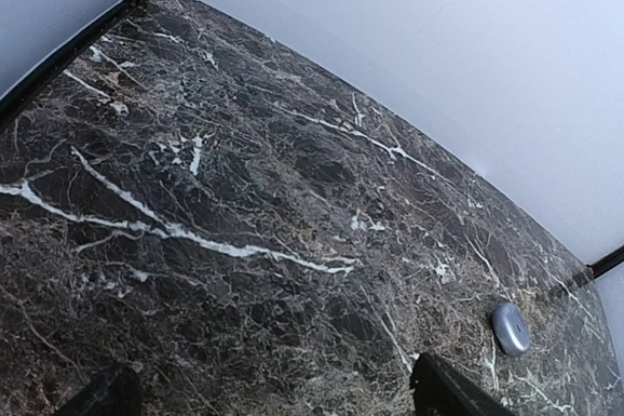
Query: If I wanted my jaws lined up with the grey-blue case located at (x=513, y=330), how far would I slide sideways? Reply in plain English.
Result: Measured sideways from the fingers, the position of the grey-blue case is 10.0 inches to the right.
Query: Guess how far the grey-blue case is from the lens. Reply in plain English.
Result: The distance between the lens and the grey-blue case is 12.3 inches.
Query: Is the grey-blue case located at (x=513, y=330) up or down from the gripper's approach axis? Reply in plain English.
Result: For pointing at the grey-blue case located at (x=513, y=330), the required vertical shift in the end effector's frame is down.
